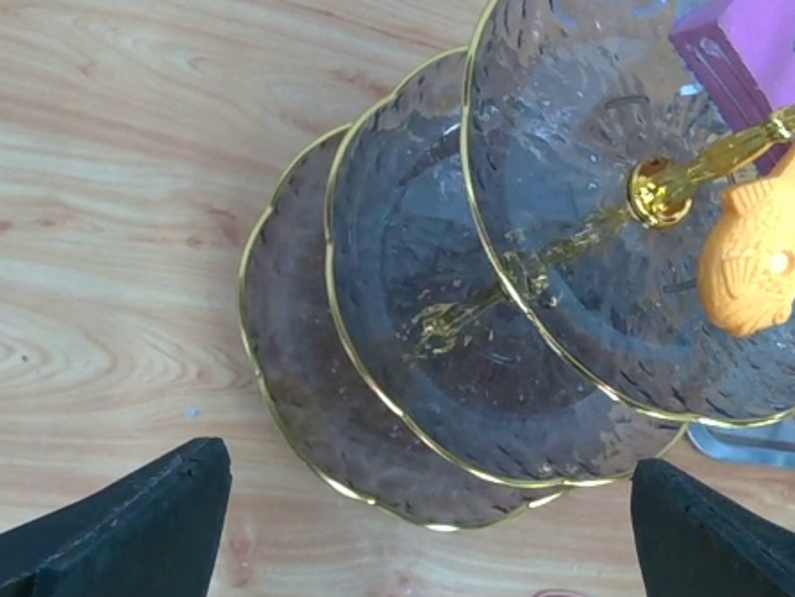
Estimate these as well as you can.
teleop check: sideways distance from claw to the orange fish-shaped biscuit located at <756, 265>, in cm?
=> 9.8 centimetres right
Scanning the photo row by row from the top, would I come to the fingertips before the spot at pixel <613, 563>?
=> yes
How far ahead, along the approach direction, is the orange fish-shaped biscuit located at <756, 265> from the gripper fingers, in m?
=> 0.096 metres
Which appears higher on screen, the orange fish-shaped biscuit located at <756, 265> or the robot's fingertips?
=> the orange fish-shaped biscuit located at <756, 265>
